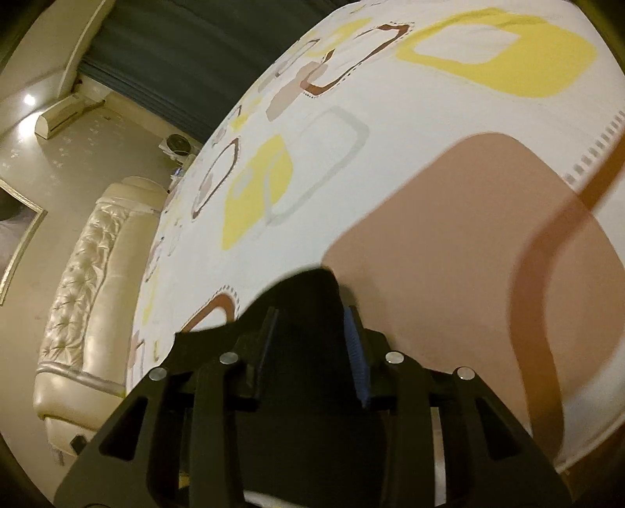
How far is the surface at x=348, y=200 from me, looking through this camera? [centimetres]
20.2
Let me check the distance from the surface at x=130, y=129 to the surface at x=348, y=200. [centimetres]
325.8
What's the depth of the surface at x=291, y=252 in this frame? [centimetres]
23.3
